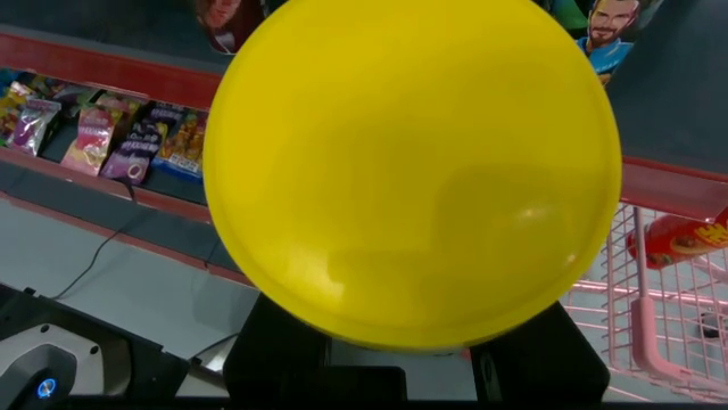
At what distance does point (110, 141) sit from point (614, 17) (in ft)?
3.203

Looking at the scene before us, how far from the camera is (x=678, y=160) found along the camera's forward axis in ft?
0.884

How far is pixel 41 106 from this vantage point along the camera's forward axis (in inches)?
36.65

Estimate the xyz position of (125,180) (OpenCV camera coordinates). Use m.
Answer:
(-0.519, -0.057, 0.830)

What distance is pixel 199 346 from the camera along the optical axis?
1.180 m

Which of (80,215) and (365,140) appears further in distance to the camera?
(80,215)

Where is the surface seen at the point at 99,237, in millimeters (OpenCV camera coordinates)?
(-931, 110, 1340)

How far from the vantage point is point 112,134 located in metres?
0.865

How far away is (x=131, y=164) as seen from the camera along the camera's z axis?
84.2 centimetres

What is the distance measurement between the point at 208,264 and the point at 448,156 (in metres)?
1.249

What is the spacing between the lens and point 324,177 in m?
0.070

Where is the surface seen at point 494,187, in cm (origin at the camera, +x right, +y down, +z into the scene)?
(2.4, -0.3, 6.7)

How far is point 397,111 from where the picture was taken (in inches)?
2.81

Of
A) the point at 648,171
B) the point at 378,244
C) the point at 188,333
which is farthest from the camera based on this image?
the point at 188,333

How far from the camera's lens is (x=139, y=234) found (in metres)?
1.263

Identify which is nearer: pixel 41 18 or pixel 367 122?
pixel 367 122

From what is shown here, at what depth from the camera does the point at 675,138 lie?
0.906ft

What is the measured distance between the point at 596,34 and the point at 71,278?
5.272ft

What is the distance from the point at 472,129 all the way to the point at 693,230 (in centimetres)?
55.8

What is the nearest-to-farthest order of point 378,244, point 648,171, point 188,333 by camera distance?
point 378,244 → point 648,171 → point 188,333

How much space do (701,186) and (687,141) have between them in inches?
1.32

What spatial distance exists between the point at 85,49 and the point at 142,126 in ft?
1.743

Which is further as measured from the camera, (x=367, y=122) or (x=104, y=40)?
(x=104, y=40)
